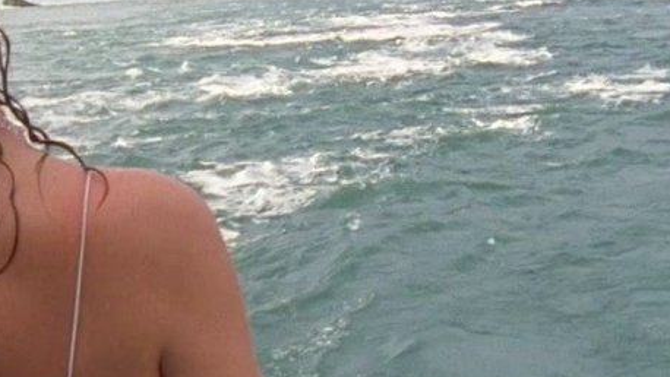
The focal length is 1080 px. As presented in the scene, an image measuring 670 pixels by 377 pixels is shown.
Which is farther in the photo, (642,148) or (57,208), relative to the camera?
(642,148)

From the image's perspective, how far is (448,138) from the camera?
11139 mm

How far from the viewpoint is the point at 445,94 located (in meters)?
13.9

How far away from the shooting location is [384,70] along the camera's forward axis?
16.4 meters

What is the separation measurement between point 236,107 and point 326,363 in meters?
7.90

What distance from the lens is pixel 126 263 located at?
1.21 meters

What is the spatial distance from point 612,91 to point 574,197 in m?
5.46

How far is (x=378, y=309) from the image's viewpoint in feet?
21.5

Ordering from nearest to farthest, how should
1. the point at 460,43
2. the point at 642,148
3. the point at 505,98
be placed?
the point at 642,148, the point at 505,98, the point at 460,43

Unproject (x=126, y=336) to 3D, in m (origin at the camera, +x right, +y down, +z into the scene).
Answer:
(-0.24, 0.17, 1.25)

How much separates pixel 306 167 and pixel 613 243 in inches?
134

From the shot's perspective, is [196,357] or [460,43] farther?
[460,43]

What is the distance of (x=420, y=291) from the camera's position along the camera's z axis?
22.4 ft

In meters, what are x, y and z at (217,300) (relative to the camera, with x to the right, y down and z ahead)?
(-0.14, 0.13, 1.29)

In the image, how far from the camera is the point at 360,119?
487 inches

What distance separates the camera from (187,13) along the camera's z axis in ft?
107

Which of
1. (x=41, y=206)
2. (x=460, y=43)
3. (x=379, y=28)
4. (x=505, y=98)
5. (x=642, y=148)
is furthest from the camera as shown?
(x=379, y=28)

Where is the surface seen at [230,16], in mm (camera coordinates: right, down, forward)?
(-2965, -4871, 30369)

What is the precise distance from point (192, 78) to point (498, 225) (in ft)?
30.1

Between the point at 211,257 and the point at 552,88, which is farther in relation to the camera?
the point at 552,88

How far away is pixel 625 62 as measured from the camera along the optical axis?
55.1 ft

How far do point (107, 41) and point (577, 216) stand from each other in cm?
1714

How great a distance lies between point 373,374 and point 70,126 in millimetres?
7724
